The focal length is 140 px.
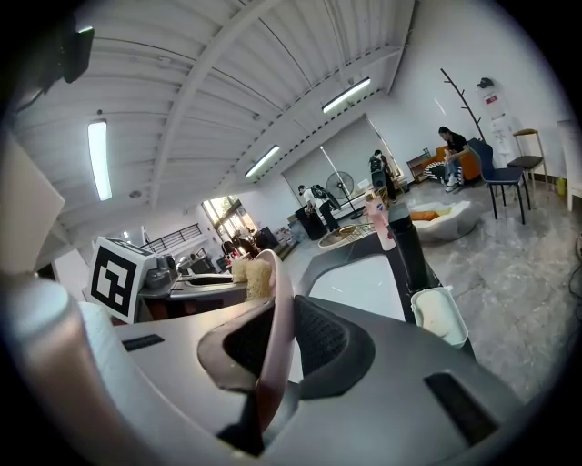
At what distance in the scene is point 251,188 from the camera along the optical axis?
16.597 feet

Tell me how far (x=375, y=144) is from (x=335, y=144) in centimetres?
125.4

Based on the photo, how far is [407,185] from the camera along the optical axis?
296.1 centimetres

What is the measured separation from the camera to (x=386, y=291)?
0.310m

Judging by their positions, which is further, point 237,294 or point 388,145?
point 388,145

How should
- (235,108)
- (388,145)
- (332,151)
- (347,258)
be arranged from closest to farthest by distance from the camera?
1. (347,258)
2. (235,108)
3. (388,145)
4. (332,151)

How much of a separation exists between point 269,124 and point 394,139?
3501mm

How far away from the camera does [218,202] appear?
548.5cm

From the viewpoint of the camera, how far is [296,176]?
4847 millimetres

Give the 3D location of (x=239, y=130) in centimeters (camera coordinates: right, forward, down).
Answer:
(-98.4, 220.8, -190.5)

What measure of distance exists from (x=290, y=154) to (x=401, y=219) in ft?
16.567

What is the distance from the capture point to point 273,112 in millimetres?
2176

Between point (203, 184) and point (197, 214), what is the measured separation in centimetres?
332.4

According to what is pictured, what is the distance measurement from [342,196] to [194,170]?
152.07 inches

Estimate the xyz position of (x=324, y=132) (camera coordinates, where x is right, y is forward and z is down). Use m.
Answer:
(1.064, 3.819, -3.141)

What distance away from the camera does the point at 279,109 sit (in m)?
2.184

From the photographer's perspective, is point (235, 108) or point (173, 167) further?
point (173, 167)

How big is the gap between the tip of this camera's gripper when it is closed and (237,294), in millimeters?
66

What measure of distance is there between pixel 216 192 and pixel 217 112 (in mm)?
2559

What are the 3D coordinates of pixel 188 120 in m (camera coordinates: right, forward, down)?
(-1.438, 1.352, -1.540)

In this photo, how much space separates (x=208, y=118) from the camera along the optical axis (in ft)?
5.084

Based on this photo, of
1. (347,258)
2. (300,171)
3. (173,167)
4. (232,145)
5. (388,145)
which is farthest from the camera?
(300,171)

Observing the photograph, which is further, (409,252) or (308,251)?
(308,251)

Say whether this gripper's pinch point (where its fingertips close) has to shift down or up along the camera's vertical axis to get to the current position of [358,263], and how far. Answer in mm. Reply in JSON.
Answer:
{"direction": "down", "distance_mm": 80}

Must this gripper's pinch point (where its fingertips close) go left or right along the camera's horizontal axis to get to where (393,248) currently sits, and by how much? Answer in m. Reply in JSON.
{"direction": "right", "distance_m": 0.367}

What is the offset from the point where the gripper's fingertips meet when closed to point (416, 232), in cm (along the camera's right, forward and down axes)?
(24.0, 9.6, -4.9)

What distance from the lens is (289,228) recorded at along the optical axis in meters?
4.876
